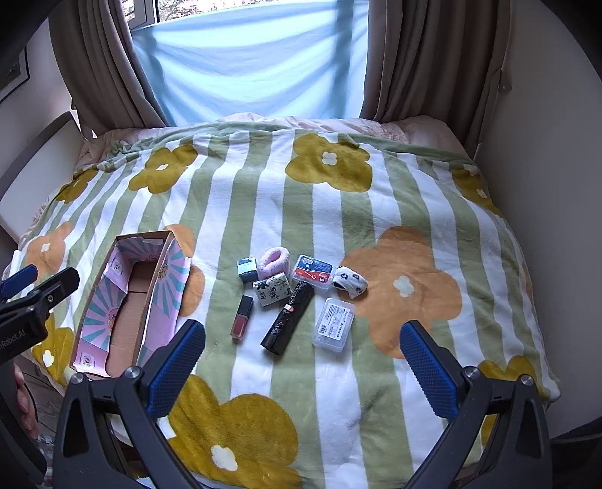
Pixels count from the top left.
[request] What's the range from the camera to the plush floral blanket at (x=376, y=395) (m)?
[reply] 0.306m
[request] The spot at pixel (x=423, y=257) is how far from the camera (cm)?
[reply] 46.2cm
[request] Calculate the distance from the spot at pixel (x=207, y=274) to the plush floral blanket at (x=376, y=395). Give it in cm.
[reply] 40.4cm
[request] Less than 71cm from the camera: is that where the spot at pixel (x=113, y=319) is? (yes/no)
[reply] Yes
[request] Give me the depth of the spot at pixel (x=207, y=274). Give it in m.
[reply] 0.467m
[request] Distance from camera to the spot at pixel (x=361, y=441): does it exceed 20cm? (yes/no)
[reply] Yes
